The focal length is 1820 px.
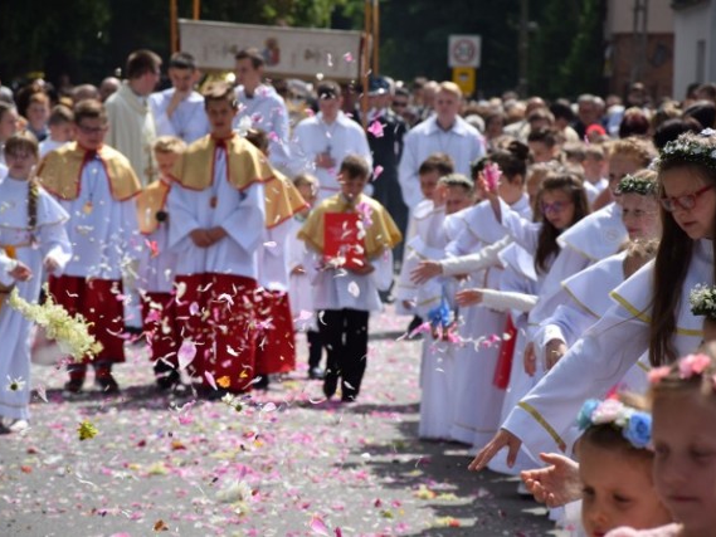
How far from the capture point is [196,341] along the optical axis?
13.1 meters

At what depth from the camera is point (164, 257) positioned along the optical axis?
561 inches

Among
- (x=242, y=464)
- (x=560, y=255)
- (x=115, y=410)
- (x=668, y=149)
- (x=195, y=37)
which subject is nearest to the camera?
(x=668, y=149)

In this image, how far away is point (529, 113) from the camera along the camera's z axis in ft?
61.5

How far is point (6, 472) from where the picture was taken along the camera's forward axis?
1028cm

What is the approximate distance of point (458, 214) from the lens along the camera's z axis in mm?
11670

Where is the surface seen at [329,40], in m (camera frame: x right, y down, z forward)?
(-0.32, -2.53, 20.20)

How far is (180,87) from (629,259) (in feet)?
32.1

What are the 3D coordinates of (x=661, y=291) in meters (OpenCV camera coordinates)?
(0.94, 0.07, 5.65)

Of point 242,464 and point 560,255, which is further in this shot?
point 242,464

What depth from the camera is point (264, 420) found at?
36.2ft

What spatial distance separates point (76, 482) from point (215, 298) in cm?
351

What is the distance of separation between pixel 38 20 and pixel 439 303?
24.1 metres

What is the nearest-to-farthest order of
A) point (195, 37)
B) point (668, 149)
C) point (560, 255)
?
point (668, 149) → point (560, 255) → point (195, 37)

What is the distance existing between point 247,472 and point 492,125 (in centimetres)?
1122

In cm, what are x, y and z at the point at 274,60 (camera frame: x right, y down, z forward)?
(-93, -233, 2041)

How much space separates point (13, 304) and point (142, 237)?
3.44 m

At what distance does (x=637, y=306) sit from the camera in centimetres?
575

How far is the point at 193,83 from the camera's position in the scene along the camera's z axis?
1638 cm

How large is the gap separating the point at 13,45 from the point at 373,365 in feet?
67.5

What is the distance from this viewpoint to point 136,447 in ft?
36.8

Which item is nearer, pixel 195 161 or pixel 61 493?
pixel 61 493

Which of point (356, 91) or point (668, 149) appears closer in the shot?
point (668, 149)
